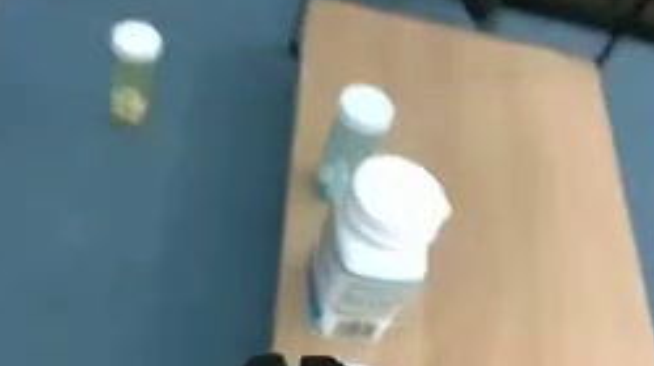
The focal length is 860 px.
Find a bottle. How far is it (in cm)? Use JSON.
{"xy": [388, 213], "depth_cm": 33.5}
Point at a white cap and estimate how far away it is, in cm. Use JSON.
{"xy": [139, 40], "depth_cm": 47.2}
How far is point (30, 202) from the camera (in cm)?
46.6
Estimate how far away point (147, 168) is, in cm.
49.5
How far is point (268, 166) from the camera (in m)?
0.513
